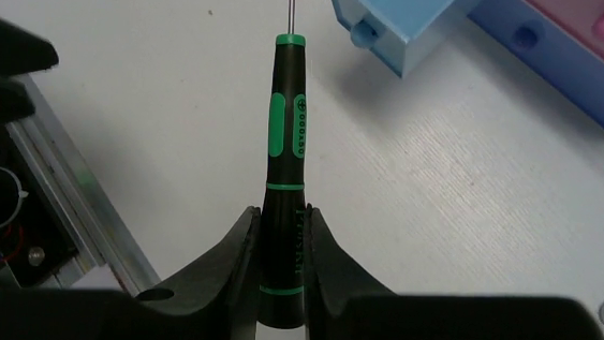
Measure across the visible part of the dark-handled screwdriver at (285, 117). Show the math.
Real size ≈ 1.2 cm
Edges: (269, 117), (306, 117)
Apparent size = 306 - 269 = 37 px
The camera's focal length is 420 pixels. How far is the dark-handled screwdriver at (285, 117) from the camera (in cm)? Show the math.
Distance = focal length * real size / apparent size = 420 * 1.2 / 37 = 13.6 cm
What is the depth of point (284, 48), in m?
0.136
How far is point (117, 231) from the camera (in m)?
0.437
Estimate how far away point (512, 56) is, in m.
0.383
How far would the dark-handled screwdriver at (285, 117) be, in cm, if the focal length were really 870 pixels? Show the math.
Distance = focal length * real size / apparent size = 870 * 1.2 / 37 = 28.2 cm
